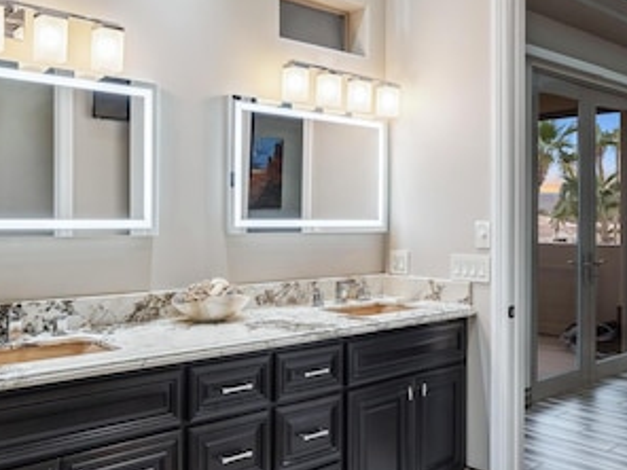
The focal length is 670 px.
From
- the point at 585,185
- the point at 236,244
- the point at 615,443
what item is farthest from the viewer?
the point at 585,185

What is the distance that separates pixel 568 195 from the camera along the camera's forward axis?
5.19 m

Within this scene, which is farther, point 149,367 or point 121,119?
point 121,119

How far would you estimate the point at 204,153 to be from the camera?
2.87 m

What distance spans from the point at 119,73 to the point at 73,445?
4.57ft

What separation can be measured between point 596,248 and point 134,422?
4.35m

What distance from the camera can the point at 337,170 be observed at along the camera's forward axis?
3.37m

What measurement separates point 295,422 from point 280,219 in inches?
40.2

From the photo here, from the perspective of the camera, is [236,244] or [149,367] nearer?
[149,367]

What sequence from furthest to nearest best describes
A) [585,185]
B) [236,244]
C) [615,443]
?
1. [585,185]
2. [615,443]
3. [236,244]

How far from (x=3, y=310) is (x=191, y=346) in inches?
27.3

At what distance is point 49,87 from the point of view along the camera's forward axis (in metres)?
2.40

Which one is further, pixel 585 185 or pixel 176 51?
pixel 585 185

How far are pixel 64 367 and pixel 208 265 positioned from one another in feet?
3.58

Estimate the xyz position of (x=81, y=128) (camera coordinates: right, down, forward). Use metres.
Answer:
(-0.87, -0.40, 2.49)

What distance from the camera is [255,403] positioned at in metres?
2.34

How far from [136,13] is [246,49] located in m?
0.56

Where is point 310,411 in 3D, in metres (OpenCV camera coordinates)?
(-0.02, 0.66, 2.52)

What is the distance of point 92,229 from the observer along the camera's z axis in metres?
2.50

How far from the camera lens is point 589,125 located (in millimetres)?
5237

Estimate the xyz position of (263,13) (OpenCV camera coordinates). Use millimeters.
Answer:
(-235, -1031, 3099)

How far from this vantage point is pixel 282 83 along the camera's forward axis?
3155 millimetres

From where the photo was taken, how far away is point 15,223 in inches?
91.5
